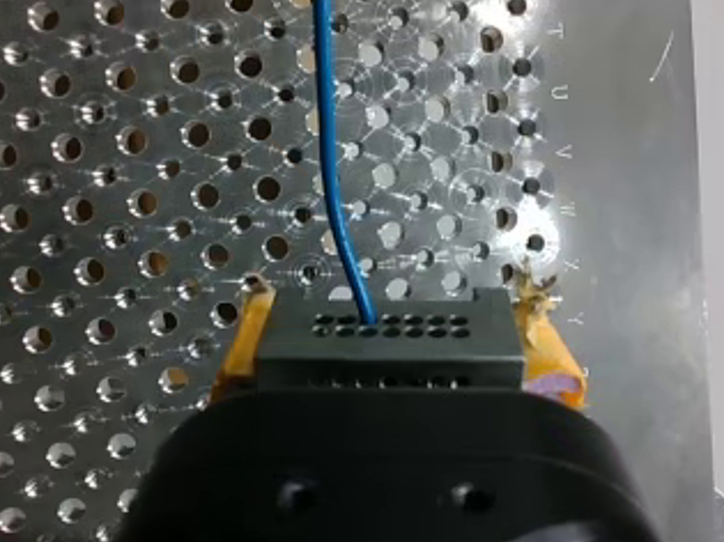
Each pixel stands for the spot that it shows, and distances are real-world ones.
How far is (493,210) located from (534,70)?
50mm

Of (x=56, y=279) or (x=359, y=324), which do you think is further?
(x=56, y=279)

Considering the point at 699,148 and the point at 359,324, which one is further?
the point at 699,148

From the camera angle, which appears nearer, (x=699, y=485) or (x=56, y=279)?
(x=56, y=279)

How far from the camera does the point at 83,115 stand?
0.226m

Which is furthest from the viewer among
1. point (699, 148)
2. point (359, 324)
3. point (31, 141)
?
point (699, 148)

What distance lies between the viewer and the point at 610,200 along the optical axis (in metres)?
0.246

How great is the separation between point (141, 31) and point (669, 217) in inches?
7.61

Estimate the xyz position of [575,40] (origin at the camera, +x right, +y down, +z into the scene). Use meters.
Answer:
(0.074, -0.080, 0.238)

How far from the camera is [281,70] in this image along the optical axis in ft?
0.755

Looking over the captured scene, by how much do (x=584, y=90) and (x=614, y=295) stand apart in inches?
2.93

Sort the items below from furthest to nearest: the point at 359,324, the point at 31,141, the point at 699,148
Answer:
1. the point at 699,148
2. the point at 31,141
3. the point at 359,324

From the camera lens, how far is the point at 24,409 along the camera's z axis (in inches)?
9.27

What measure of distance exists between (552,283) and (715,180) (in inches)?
2.99

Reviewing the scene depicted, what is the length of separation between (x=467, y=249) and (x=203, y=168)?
9.5 centimetres

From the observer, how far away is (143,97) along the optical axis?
22.7 cm

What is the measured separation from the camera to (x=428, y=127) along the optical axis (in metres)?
0.237

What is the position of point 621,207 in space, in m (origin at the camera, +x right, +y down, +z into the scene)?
(0.094, -0.023, 0.246)

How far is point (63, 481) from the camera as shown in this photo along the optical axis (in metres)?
0.240

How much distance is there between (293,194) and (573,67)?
107 mm

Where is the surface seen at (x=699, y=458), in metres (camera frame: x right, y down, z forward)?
(0.130, 0.072, 0.261)

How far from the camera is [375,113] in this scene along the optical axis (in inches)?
9.24

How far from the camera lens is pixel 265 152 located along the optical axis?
0.233 meters
